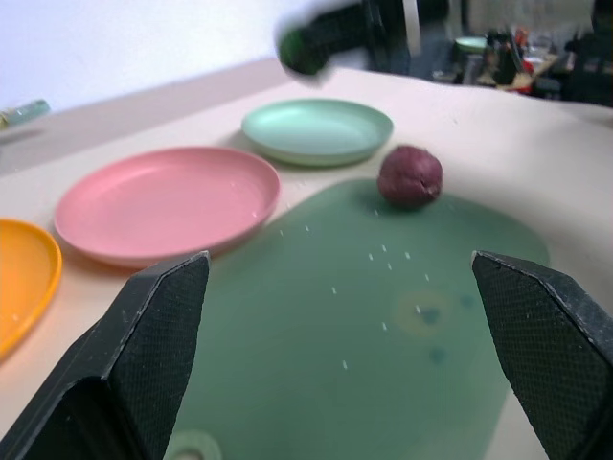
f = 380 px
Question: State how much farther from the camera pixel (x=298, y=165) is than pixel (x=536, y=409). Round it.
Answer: approximately 36 centimetres

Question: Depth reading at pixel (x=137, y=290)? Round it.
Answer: approximately 7 centimetres

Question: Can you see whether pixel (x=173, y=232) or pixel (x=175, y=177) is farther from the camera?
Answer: pixel (x=175, y=177)

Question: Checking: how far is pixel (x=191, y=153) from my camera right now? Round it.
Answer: approximately 41 centimetres

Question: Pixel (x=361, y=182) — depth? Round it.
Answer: approximately 39 centimetres

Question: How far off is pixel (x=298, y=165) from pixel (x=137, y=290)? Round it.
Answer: approximately 37 centimetres

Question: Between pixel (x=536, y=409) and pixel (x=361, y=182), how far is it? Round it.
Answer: approximately 33 centimetres

